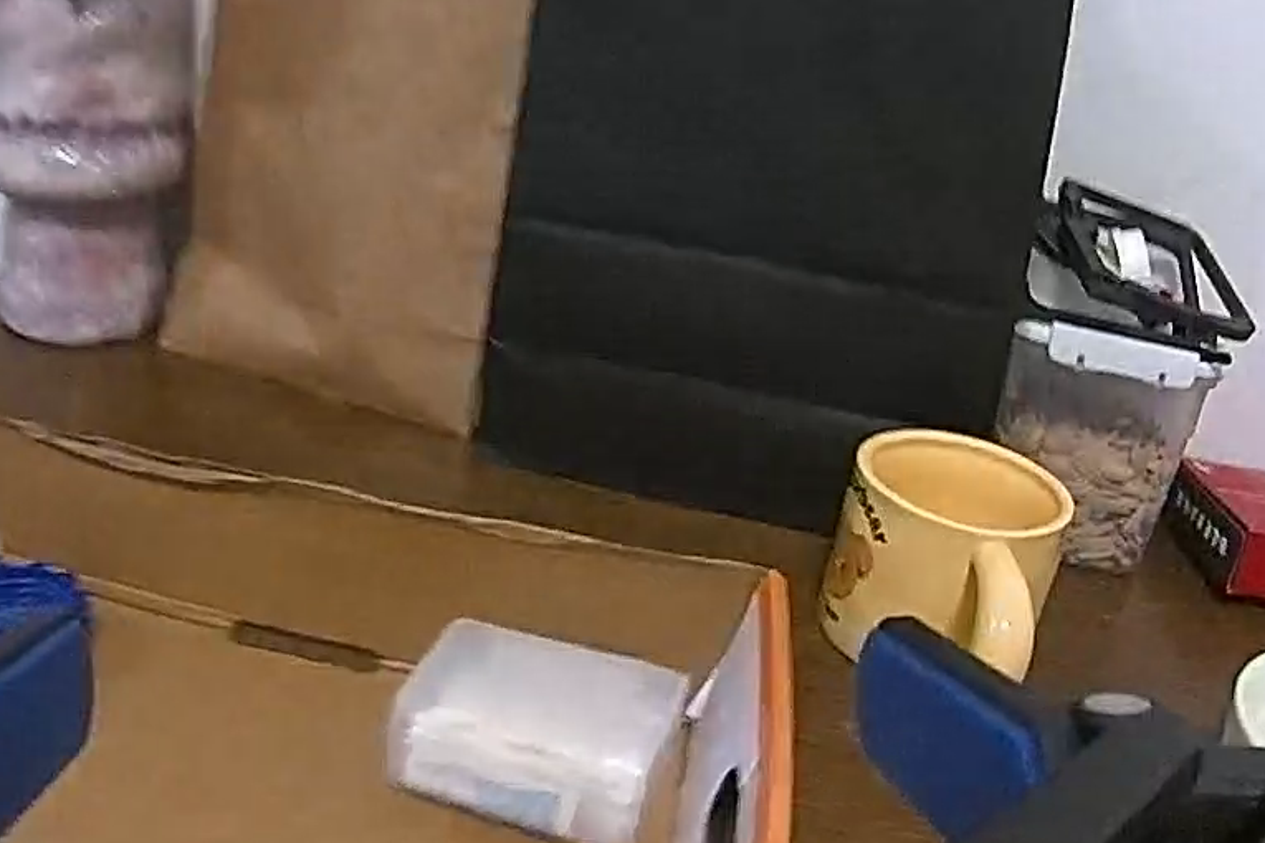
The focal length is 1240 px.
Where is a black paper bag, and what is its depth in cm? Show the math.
Location: (784, 185)
Endpoints: (512, 128), (1041, 207)
Apparent size = sqrt((1041 - 512)^2 + (207 - 128)^2) = 535 px
True size: about 25.0 cm
Distance = focal length * true size / apparent size = 1240 * 25.0 / 535 = 57.9 cm
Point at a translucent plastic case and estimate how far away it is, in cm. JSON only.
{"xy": [538, 733], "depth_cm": 36.7}
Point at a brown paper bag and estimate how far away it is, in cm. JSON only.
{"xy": [346, 154], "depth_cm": 65.8}
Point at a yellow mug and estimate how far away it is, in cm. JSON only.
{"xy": [946, 544], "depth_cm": 43.7}
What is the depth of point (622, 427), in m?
0.603
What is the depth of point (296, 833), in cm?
35.4
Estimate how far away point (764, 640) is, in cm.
36.4
